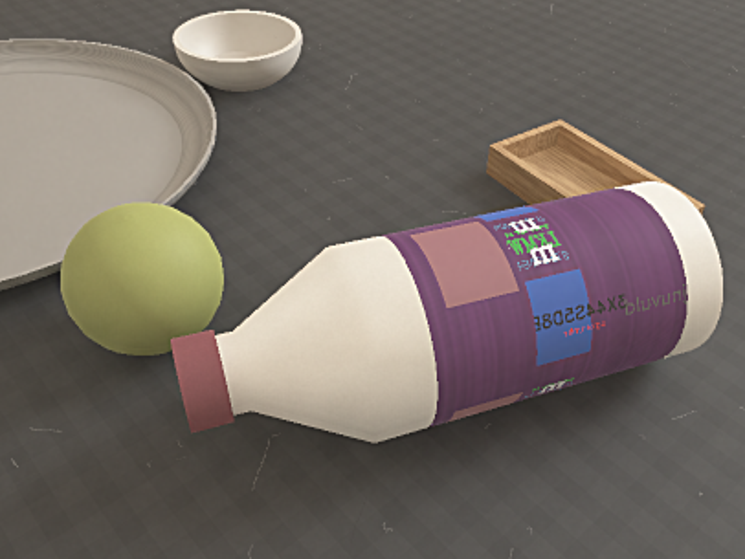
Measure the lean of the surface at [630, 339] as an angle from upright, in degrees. 8
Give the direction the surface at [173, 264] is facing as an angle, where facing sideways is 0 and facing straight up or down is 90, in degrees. 41
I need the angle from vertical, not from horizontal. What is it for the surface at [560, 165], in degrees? 90
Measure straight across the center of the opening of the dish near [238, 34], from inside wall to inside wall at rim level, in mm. 70
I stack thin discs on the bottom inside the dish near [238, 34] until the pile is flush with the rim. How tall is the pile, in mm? 22
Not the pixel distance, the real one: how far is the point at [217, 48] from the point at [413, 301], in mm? 326
